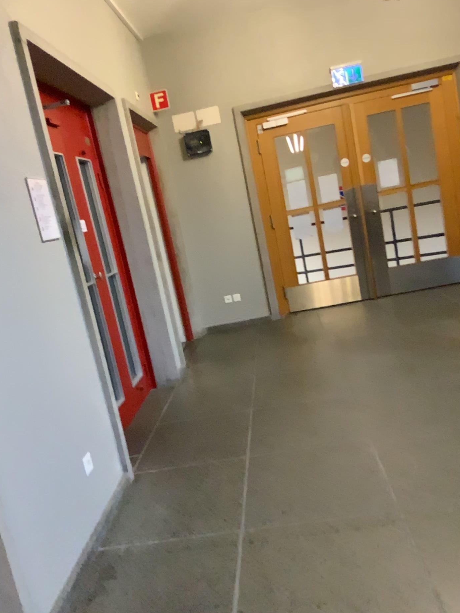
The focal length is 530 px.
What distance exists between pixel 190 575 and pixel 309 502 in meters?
0.64

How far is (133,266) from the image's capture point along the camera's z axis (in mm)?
4321

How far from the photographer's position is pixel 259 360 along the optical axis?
4.82 m

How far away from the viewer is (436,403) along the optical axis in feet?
10.5

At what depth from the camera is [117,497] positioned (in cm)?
278

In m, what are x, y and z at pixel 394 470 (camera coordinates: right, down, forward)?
(0.79, 0.79, 2.56)

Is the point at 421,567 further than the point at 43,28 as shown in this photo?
No

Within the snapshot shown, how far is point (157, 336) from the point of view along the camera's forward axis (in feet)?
14.6

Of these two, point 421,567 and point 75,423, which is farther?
point 75,423

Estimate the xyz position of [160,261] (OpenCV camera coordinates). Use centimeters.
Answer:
(-61, -39, 458)

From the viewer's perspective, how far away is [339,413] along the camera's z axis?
11.0 ft

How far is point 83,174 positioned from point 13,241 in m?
1.79

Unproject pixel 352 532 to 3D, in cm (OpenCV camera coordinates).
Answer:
(50, 93, 217)

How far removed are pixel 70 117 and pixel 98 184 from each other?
56 cm

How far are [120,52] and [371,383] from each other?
12.0 feet

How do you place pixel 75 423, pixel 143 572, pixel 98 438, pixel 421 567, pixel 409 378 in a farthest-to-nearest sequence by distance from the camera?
1. pixel 409 378
2. pixel 98 438
3. pixel 75 423
4. pixel 143 572
5. pixel 421 567

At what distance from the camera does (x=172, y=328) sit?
4.67m

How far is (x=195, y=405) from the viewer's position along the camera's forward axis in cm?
400

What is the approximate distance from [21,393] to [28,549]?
55cm

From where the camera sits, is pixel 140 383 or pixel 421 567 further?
pixel 140 383

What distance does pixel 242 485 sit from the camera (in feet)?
8.92

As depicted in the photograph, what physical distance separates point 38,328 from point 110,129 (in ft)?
7.84

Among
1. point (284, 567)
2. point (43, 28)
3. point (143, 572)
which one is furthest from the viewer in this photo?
point (43, 28)
